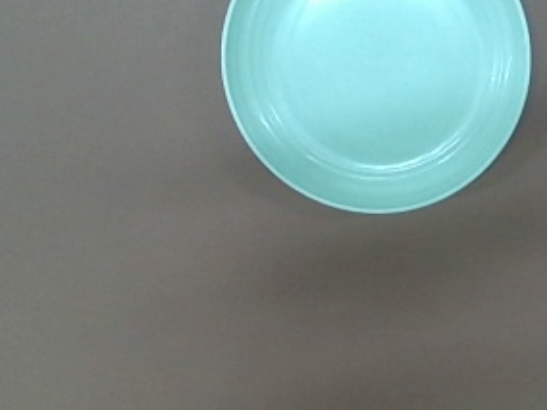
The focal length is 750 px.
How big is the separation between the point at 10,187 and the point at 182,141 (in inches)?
5.05

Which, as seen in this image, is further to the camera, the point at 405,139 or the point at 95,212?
the point at 95,212

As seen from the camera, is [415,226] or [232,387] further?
[232,387]

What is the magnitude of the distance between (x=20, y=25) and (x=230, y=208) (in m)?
0.183

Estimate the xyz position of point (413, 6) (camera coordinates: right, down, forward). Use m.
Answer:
(0.091, -0.129, 0.476)

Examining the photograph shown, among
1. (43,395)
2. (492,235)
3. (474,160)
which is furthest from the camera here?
(43,395)

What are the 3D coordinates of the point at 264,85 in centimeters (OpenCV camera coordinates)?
(-0.4, -7.9, 50.1)

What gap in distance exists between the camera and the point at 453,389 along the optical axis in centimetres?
55.8

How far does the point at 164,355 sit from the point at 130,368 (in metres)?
0.030

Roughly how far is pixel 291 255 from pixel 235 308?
0.060m

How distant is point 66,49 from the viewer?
528 millimetres

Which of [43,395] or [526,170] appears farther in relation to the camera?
[43,395]

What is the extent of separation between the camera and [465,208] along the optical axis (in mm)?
515

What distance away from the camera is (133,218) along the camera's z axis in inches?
21.91

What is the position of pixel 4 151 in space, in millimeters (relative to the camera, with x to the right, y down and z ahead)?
(-183, -38, 557)

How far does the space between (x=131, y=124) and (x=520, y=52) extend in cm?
26.7

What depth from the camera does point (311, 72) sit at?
0.499 metres

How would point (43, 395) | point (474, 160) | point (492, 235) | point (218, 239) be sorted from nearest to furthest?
point (474, 160) → point (492, 235) → point (218, 239) → point (43, 395)

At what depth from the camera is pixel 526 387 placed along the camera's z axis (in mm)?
549

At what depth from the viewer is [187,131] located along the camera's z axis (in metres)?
0.531

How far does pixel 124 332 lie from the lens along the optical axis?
1.919 ft

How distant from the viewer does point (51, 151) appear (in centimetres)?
55.1

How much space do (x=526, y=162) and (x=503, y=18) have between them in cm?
10.4
